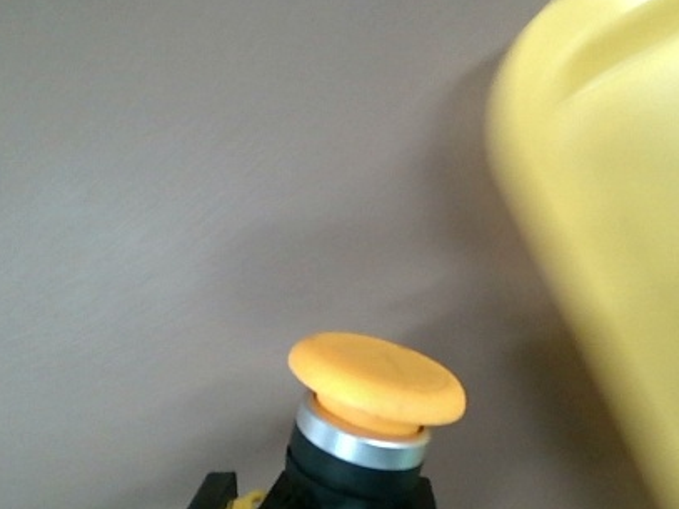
Prompt: What depth does the camera see the surface at (601,451) at (mm)?
Response: 205 mm

Prompt: Say how much deeper the surface at (40,151) sits than the surface at (347,441). Measure in mm.
Response: 76 mm

Prompt: Depth estimate for the orange-yellow capped button, please. Measure in mm.
Response: 136 mm

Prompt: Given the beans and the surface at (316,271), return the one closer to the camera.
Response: No beans in view, so I can't say.

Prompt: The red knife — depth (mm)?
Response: This photo doesn't show any red knife.

